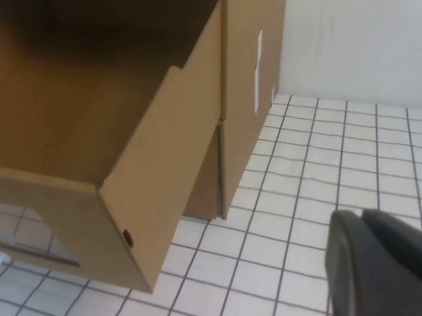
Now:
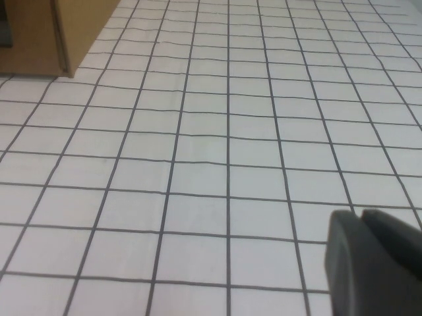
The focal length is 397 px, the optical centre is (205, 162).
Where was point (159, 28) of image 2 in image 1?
[304, 158]
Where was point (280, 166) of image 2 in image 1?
out of view
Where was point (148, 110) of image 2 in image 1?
[296, 273]
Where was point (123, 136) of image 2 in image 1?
[273, 307]
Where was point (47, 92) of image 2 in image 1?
[204, 237]
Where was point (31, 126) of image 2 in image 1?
[190, 279]
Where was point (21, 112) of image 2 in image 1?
[183, 259]
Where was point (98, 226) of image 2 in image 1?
out of view
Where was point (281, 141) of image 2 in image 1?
out of view
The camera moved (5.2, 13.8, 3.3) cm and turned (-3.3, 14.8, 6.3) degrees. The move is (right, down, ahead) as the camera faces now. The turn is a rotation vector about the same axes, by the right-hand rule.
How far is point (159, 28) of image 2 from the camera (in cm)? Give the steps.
In image 1: (304, 158)
Lens distortion: small
Corrected for the turn = (304, 158) rotated by (3.3, -14.8, -6.3) degrees = (198, 130)
Parallax in y = 130 - 28 = 102 px
Pixels from centre = 130 - 162 = -32 px
Depth = (focal length × move down - pixels from centre × move ahead) / parallax = (397 × 13.8 - (-32) × 3.3) / 102 = (5478.6 - (-105.6)) / 102 = 5584.2 / 102 = 54.7 cm
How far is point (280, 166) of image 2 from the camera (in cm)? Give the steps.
In image 1: out of view, so can't triangulate
Estimated depth ≈ 33.8 cm
